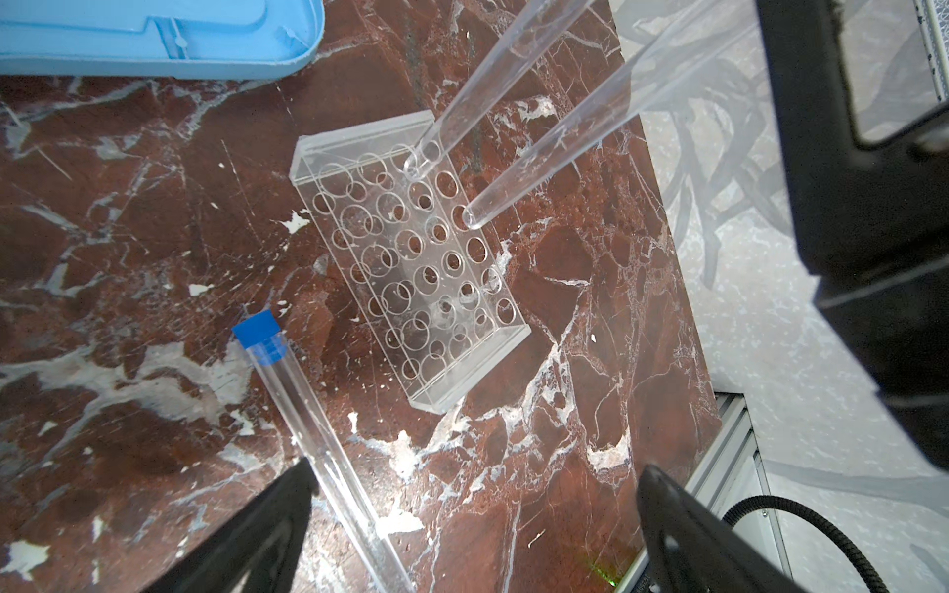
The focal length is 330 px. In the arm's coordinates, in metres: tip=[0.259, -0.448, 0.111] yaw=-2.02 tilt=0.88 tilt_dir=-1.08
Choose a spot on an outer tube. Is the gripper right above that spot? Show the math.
Outer tube: pixel (258, 334)
Where the gripper would land: (358, 434)
Error right in the picture ≈ -0.049 m
Error up in the picture ≈ 0.045 m
Picture right, in the arm's axes = (cos(yaw), sin(yaw)) = (cos(-2.02), sin(-2.02)) = (-0.434, -0.901)
Picture up, in the arm's axes = (-sin(yaw), cos(yaw)) = (0.901, -0.434)
Move = error right × picture right + error up × picture up = -0.049 × (-0.434, -0.901) + 0.045 × (0.901, -0.434) = (0.062, 0.025) m
Goal = tip + move = (0.259, -0.448) + (0.062, 0.025) = (0.321, -0.423) m
Length of the move = √(0.062² + 0.025²) = 0.067 m
Lined up (within 0.02 m)? 0.067 ≥ 0.02, so no
